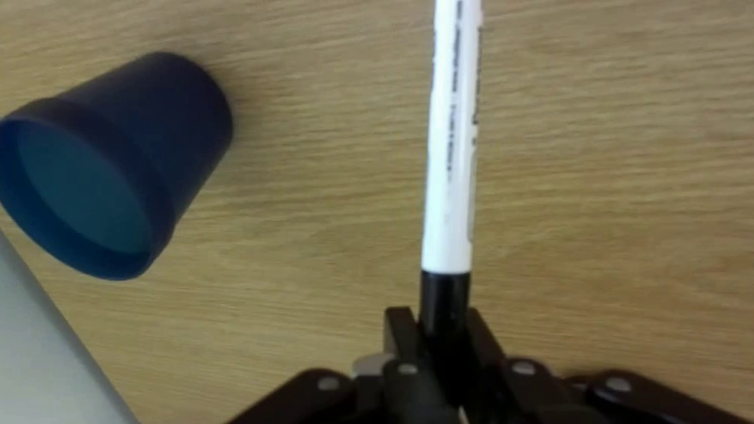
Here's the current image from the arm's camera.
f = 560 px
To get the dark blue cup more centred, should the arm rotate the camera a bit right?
no
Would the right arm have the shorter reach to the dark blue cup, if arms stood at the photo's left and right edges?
no
